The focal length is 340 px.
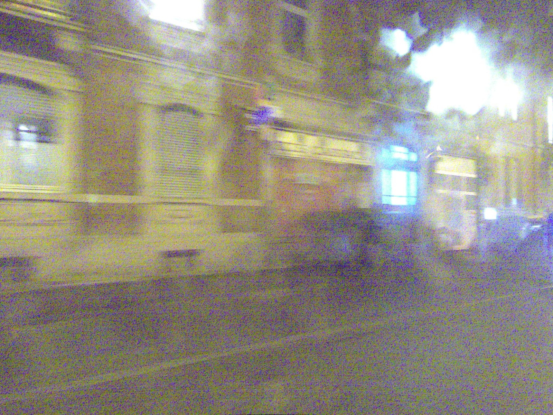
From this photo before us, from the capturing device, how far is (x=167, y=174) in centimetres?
745

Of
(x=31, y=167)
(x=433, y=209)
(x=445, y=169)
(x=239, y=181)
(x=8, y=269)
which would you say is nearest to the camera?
(x=8, y=269)

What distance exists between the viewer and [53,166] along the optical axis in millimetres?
6449

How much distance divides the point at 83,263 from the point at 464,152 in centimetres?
1430

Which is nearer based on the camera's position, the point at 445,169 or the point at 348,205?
the point at 348,205

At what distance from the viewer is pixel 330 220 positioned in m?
8.17

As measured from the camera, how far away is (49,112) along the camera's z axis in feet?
21.1

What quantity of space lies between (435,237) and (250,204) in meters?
7.17

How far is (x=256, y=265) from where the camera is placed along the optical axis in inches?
327

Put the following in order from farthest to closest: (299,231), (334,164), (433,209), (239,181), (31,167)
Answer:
(433,209) > (334,164) > (299,231) > (239,181) > (31,167)

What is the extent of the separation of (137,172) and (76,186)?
44.2 inches

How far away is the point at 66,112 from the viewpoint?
6373 mm

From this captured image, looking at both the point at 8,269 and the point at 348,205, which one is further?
the point at 348,205

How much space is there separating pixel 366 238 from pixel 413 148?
4354 millimetres

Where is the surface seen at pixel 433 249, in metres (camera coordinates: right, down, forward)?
(5.36, 1.38, 11.65)

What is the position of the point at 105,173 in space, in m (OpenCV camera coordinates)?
(-3.38, -0.64, 6.71)

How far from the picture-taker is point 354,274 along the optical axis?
8.18 m

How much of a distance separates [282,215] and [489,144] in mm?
10307

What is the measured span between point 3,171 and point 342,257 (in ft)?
23.7

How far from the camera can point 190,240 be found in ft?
24.6

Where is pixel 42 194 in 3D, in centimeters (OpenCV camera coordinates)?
(-427, -23, 620)

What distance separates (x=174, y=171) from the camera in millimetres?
7577

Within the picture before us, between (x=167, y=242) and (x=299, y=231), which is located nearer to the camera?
(x=167, y=242)
